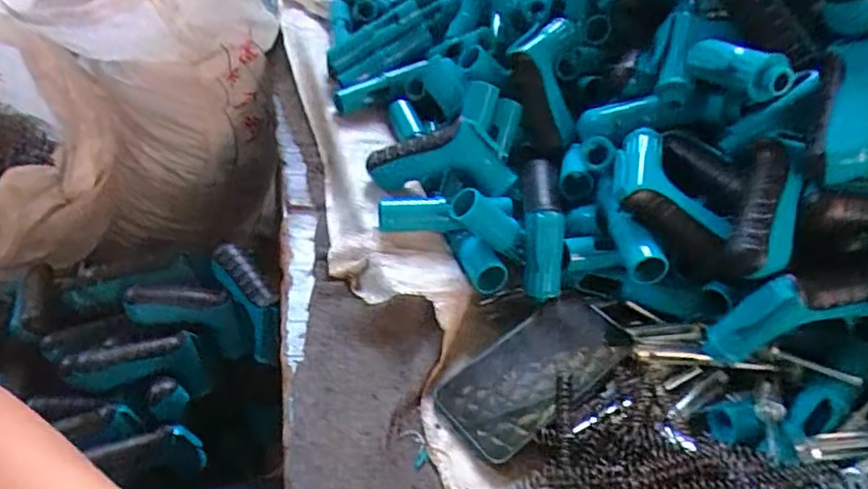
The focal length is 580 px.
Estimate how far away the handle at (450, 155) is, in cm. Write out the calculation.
Edges: (366, 168), (516, 175)
Actual span across the view ~ 14.4 cm
Apparent span = sqrt((516 - 366)**2 + (175 - 168)**2) = 150 px
Depth = focal length * actual span / apparent span = 580 * 14.4 / 150 = 55.7 cm
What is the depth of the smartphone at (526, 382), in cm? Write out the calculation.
Edges: (461, 436), (601, 316)
Actual span across the view ~ 14.5 cm
Apparent span = sqrt((601 - 461)**2 + (436 - 316)**2) = 184 px
Depth = focal length * actual span / apparent span = 580 * 14.5 / 184 = 45.7 cm
